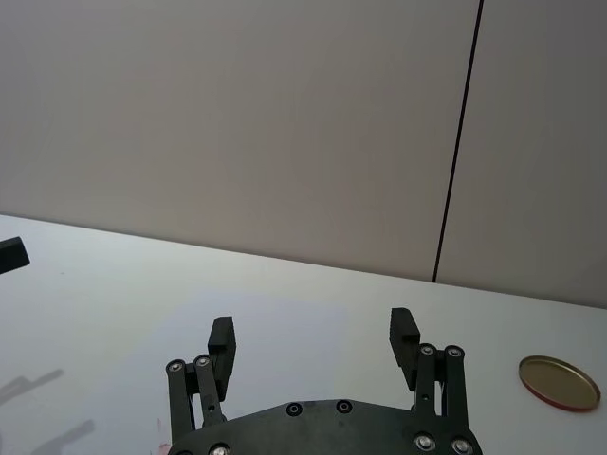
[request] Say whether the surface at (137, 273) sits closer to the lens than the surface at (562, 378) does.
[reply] no
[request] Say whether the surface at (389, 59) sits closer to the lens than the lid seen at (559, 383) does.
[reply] no
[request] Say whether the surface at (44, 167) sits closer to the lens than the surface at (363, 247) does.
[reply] no
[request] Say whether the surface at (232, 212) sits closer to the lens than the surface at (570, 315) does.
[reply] no
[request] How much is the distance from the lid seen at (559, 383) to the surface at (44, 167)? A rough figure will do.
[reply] roughly 0.81 m
